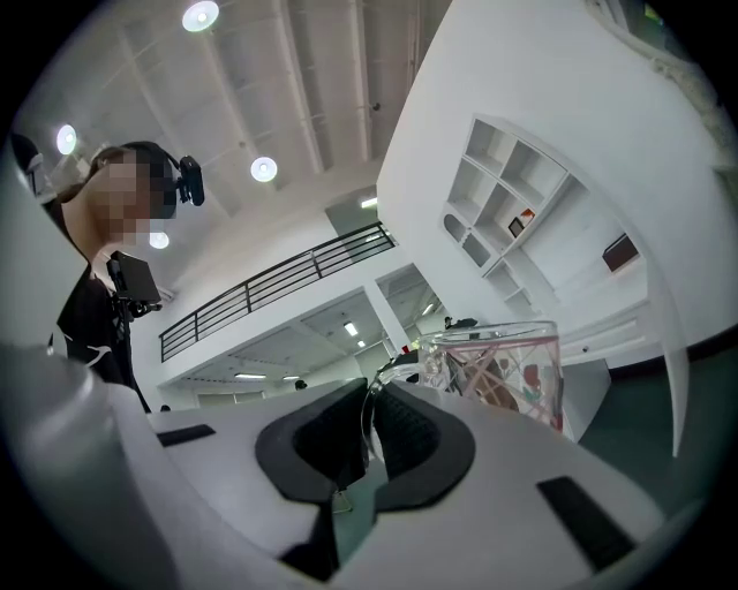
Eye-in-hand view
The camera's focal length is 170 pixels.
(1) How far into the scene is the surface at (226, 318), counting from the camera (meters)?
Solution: 2.876
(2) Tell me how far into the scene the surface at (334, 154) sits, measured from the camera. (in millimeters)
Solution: 3357
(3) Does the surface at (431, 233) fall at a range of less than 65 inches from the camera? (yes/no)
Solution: no
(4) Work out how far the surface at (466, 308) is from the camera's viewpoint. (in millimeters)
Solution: 2037
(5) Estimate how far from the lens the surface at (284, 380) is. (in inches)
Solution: 236.2
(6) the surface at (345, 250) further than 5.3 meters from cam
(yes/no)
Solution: no
